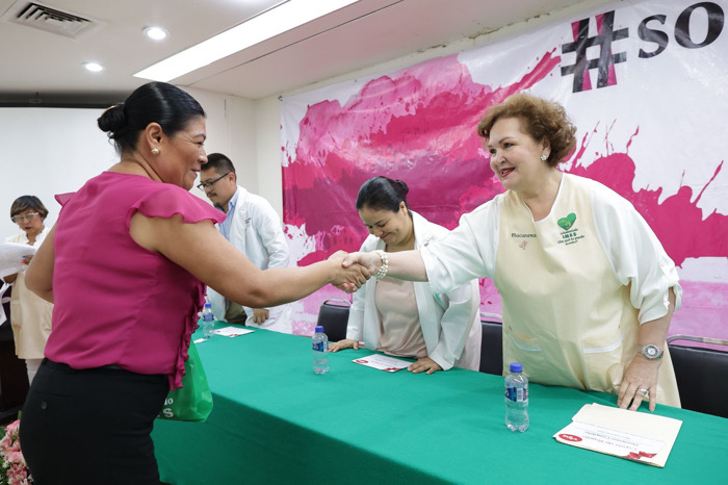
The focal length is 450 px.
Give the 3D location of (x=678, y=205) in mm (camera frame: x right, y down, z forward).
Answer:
(1696, -199, 2430)

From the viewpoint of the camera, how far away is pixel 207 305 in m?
2.84

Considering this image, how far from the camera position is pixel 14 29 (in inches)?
114

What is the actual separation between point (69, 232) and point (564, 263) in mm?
1343

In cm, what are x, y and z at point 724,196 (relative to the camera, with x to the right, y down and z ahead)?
(182, -23, 228)

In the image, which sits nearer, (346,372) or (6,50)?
(346,372)

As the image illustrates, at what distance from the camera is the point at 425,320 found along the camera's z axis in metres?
2.02

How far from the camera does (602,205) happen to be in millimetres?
1396

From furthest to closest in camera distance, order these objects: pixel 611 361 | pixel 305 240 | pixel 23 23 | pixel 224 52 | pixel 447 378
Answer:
pixel 305 240 → pixel 224 52 → pixel 23 23 → pixel 447 378 → pixel 611 361

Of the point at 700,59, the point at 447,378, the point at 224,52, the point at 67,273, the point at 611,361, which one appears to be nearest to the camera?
the point at 67,273

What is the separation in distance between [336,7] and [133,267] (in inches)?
94.1

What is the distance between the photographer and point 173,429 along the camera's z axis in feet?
5.70

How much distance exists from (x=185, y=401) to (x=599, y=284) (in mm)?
1251

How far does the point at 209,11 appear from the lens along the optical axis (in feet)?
9.16

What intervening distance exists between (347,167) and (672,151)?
242 cm

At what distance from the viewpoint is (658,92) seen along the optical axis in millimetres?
2430

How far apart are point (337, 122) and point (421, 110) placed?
3.00ft

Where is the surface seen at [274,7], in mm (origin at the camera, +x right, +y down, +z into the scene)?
(-558, -1455, 2797)

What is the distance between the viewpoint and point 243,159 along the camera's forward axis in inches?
193

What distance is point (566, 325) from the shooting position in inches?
55.3

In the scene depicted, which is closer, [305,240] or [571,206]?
[571,206]

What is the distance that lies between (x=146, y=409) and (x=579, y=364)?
1.24 metres
